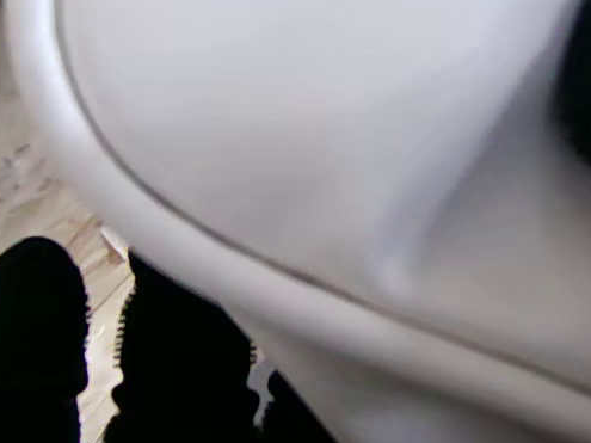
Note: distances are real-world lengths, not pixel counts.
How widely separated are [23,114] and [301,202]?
0.207 ft

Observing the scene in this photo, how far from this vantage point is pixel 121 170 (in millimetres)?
61

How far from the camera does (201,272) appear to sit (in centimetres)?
6.3

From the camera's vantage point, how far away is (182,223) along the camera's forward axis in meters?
0.063

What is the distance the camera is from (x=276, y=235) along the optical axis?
6.4 cm

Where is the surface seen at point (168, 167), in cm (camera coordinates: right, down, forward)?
(-1.2, -0.5, 6.2)

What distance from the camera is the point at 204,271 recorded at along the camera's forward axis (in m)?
0.063

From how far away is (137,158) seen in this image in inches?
2.42

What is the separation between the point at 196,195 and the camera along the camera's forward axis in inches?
2.47

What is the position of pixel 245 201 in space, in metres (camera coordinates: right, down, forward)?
(-0.005, -0.002, 0.064)

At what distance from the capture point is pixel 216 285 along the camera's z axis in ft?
0.208

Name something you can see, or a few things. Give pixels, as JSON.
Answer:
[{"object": "bag", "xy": [301, 79]}]
